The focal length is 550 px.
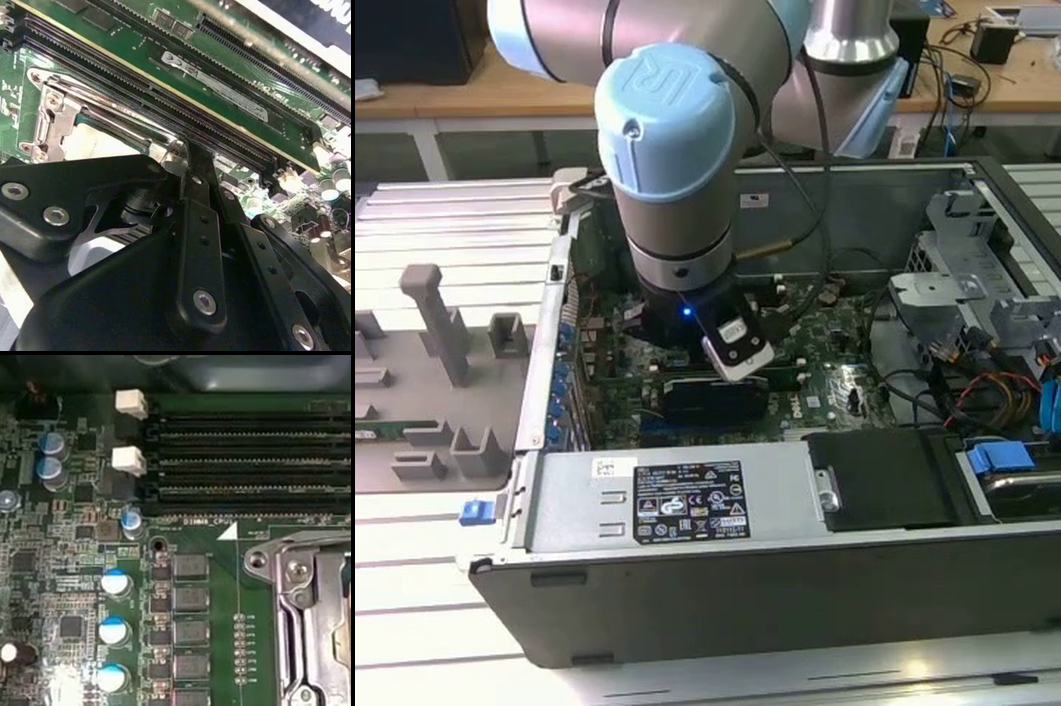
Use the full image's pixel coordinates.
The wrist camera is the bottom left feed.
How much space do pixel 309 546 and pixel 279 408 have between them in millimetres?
53

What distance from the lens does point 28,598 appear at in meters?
0.184

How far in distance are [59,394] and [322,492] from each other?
10.1 centimetres

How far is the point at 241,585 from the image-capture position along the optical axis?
17.9cm

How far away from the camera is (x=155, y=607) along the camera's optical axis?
0.179 metres

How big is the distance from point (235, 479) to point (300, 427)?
3.0 cm

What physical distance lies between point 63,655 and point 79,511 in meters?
0.047

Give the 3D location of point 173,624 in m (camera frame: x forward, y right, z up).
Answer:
(0.173, 0.000, -0.029)

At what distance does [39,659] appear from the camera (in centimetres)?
17.8

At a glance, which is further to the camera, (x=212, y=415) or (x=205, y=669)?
(x=212, y=415)

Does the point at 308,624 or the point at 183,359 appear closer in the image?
the point at 308,624

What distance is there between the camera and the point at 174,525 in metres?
0.187

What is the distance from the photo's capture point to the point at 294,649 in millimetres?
167

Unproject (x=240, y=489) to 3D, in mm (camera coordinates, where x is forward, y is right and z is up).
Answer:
(190, 23, 14)

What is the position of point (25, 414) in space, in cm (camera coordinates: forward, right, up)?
(20.3, -5.2, 4.1)

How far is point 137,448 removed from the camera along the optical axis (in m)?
0.176

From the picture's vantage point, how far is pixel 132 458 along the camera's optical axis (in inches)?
6.88

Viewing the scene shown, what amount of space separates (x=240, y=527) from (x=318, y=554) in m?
0.028

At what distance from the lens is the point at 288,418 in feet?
0.631

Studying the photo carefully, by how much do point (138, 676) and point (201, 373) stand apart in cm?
10.6
